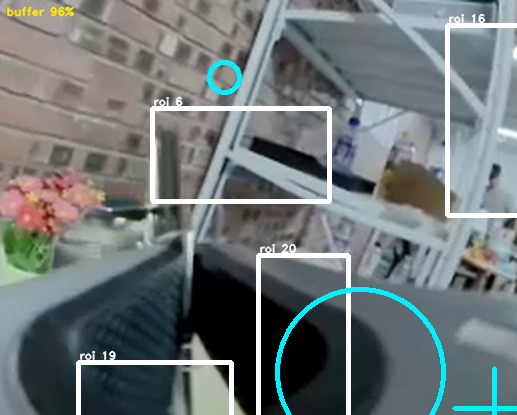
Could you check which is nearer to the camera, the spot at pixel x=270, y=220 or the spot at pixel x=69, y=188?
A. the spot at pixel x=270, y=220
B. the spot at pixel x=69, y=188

B

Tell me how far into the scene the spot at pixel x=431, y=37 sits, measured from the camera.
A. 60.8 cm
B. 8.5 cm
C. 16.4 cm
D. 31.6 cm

A

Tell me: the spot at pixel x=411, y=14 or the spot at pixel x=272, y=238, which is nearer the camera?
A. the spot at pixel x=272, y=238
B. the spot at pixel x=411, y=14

B

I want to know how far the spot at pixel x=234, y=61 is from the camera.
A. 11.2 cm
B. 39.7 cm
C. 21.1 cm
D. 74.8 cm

D

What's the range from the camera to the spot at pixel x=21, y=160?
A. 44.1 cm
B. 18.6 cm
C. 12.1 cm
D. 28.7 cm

A

